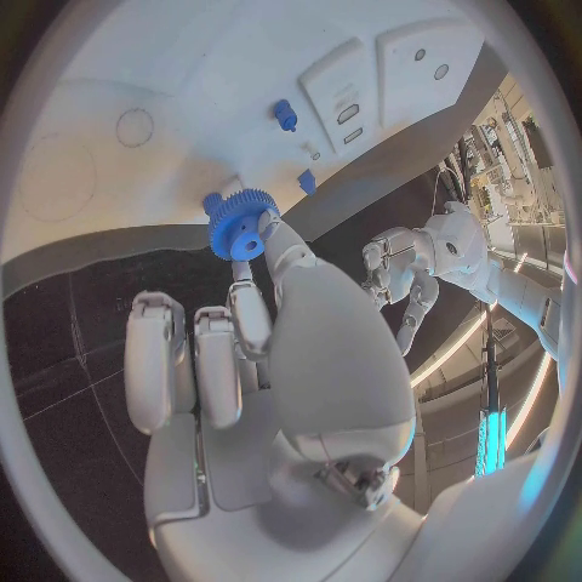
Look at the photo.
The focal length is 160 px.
Input: Please report the distance between the lens and the point at (391, 132). Answer in cm.
Output: About 16.1 cm.
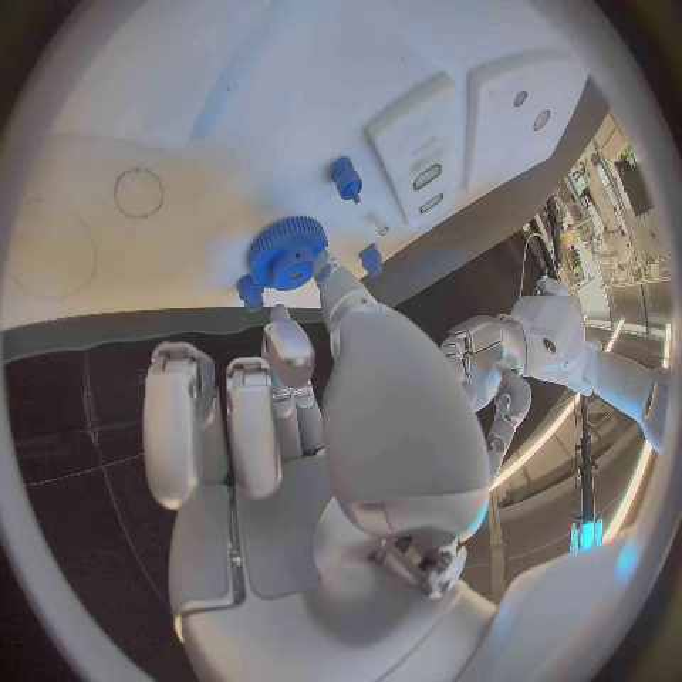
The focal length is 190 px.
Input: Please report the distance between the lens and the point at (345, 191). Answer in cm.
Output: About 9.1 cm.
